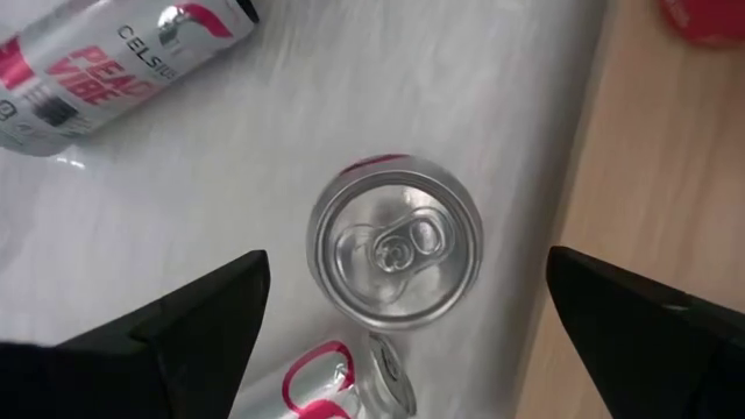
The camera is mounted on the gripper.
Input: Determine the axial distance between the fingertips and the red can at (x=707, y=21). (in mm) Roughly is fine. Leave out the unit.
Output: 84
Input: the slim cylindrical can at (x=345, y=380) less than 200 mm from the end effector fingertips
Write 1 for yes and 0 for no.
Output: 1
Input: Give me the in-plane correction for aiming the gripper at the red can at (x=707, y=21). (in mm) Roughly is fine.
Output: right: 135 and up: 74
